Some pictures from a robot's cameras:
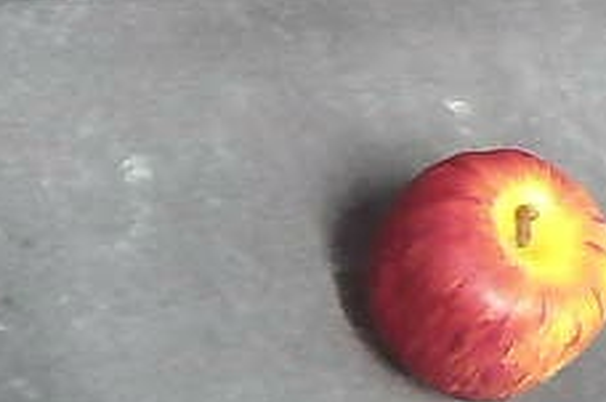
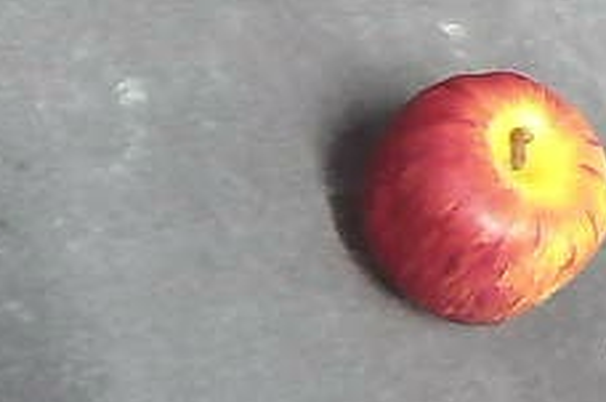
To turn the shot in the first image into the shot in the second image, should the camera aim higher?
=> no
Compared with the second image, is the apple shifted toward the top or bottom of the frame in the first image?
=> bottom
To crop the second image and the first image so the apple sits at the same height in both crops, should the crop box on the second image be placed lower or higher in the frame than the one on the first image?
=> higher
